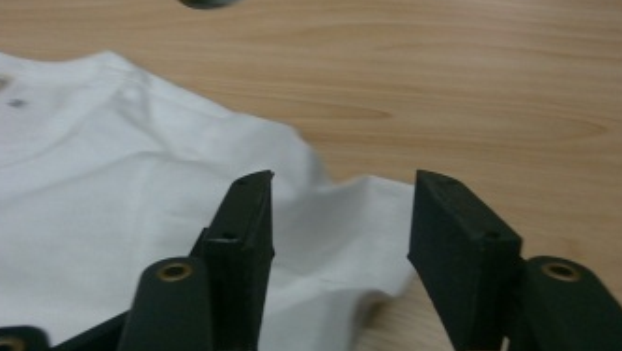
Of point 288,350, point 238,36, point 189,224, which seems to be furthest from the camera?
point 238,36

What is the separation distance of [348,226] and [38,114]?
16.2 centimetres

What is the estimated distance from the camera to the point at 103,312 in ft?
0.476

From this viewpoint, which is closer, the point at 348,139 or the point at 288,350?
the point at 288,350

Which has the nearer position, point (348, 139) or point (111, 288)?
point (111, 288)

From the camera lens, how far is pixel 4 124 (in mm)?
195

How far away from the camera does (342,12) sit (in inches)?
9.24

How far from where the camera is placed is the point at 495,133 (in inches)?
7.24

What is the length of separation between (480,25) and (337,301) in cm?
17.3

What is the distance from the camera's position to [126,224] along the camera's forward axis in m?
0.164

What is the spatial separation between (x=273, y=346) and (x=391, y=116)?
0.113 metres

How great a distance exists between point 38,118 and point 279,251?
140mm

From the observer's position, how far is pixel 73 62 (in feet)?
0.717

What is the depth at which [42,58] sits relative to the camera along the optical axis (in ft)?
0.726

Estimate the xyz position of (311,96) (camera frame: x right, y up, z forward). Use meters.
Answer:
(0.000, 0.039, 0.199)

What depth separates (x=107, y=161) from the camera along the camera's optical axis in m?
0.181

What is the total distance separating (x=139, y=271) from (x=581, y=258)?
0.547 feet

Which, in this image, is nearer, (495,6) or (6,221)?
(6,221)

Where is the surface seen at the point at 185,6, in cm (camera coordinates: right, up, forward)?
(-7.5, 10.1, 24.3)

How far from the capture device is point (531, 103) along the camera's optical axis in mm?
193

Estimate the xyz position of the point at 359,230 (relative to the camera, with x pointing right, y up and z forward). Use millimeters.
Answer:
(19, -22, 160)

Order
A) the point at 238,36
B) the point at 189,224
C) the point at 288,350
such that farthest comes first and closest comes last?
the point at 238,36, the point at 189,224, the point at 288,350

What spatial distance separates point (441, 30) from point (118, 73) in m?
0.175
